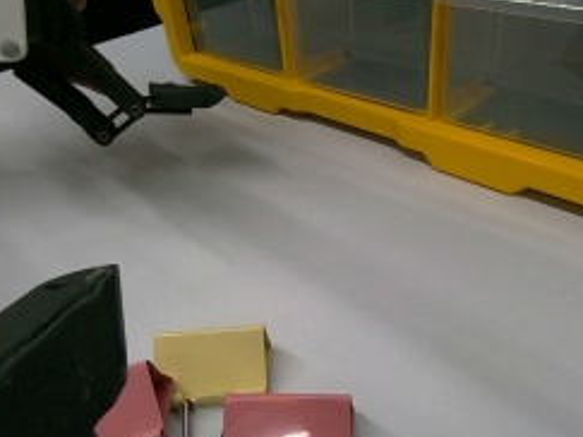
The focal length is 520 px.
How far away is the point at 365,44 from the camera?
31.7 cm

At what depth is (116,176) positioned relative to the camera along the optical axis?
13.54 inches

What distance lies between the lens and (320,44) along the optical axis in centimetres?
34.5

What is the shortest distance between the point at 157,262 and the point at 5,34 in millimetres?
115

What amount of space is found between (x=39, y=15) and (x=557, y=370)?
0.879 feet

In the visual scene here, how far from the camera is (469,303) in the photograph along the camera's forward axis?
21.3cm

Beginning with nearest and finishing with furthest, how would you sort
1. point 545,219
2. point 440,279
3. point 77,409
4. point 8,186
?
point 77,409 < point 440,279 < point 545,219 < point 8,186

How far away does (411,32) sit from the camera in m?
0.289

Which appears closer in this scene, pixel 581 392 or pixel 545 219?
pixel 581 392

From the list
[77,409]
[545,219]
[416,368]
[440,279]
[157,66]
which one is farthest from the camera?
[157,66]

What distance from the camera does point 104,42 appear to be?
0.642 meters

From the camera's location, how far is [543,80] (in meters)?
0.248

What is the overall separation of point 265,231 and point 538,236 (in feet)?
0.445

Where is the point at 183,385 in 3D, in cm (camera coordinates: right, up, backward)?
(-3.9, -6.0, -18.9)

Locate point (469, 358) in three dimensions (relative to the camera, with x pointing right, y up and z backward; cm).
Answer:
(6.7, -5.3, -19.0)

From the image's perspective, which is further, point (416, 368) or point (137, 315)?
point (137, 315)

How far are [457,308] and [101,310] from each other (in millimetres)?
165

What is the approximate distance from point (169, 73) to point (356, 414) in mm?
400

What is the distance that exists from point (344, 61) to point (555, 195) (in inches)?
6.11

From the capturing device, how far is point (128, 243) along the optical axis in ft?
0.920

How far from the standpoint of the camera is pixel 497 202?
268 millimetres

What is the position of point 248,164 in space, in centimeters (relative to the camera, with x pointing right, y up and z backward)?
(-2.7, 3.4, -33.5)

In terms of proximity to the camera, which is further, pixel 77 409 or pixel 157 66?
pixel 157 66
